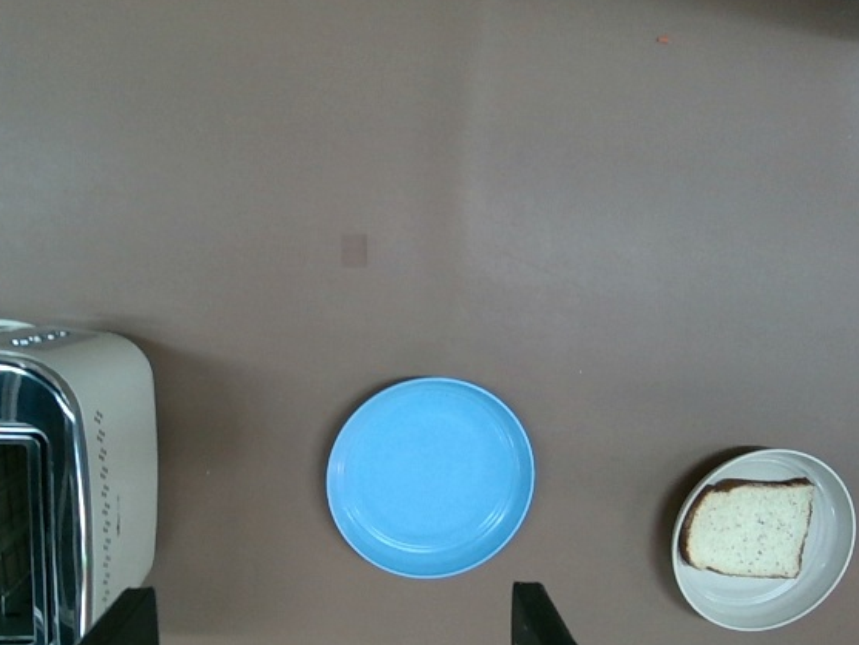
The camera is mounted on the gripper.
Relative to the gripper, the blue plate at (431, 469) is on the right.
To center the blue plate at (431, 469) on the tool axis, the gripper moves 6.2cm to the right and 7.2cm down.
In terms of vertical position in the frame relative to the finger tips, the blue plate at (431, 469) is further up.
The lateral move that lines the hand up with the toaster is 20.6cm to the left.
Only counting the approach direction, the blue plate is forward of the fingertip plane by 41.3cm.
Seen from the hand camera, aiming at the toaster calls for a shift up.
